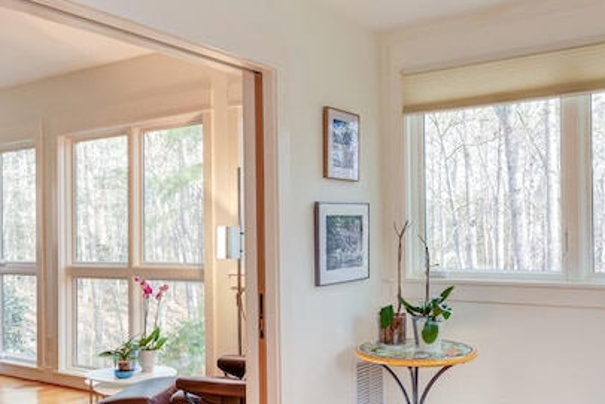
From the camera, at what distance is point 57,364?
5464 millimetres

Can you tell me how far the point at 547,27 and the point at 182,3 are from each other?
5.94ft

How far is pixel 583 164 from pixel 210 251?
2.56 m

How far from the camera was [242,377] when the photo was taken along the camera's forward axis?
3727mm

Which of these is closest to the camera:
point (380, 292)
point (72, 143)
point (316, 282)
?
point (316, 282)

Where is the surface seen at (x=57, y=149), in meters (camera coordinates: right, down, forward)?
(-2.13, -0.45, 5.55)

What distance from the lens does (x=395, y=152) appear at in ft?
11.5

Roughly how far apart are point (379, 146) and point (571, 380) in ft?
5.35

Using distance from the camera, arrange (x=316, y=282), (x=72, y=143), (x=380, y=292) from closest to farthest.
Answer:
(x=316, y=282)
(x=380, y=292)
(x=72, y=143)

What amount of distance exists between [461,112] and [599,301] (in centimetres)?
126

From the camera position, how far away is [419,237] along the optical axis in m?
3.50

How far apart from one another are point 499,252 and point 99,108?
3525 millimetres

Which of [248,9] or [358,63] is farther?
[358,63]

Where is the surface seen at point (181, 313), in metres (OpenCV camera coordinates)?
(-0.92, 0.86, 4.71)

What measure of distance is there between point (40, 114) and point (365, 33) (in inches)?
138

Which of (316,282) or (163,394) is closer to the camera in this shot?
(316,282)

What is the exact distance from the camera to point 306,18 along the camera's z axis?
9.96 ft

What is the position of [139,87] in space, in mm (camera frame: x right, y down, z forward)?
(-1263, -889, 4929)

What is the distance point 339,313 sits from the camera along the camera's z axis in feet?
10.4

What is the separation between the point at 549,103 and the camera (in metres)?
3.13

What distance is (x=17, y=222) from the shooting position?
20.1ft

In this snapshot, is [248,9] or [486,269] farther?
[486,269]

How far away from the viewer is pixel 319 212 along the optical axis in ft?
9.85
